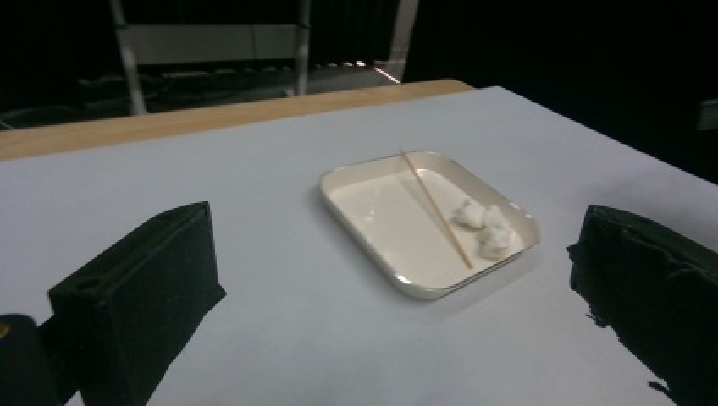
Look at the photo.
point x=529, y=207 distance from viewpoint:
36.2 cm
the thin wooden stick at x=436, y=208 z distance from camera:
33.0 cm
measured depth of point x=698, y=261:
6.2 cm
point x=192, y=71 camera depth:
192.0 cm
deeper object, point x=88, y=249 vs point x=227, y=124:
point x=227, y=124
